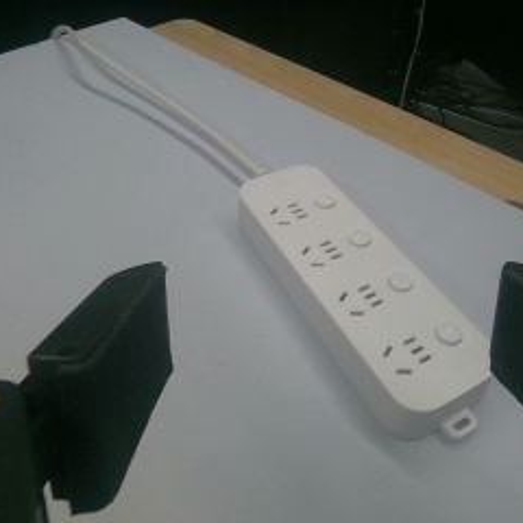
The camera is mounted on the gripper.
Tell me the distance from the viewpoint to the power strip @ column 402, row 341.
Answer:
around 25.1cm
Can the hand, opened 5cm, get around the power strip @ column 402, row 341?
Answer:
nope
